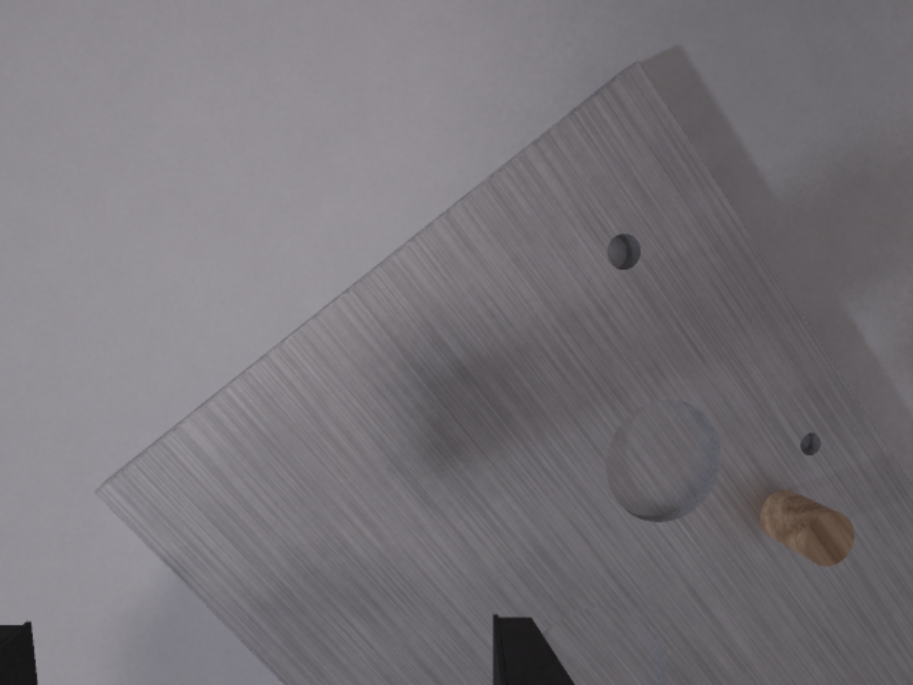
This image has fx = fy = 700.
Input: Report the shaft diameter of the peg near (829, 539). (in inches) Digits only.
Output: 0.5
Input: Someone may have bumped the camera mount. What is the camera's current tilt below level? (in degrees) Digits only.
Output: 77
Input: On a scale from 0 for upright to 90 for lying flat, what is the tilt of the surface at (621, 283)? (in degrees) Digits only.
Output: 90
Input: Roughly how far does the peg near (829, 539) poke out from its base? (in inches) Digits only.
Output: 0.7
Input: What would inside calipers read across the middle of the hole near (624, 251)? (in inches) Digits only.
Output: 0.3
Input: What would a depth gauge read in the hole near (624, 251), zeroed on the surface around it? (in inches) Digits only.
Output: 0.3
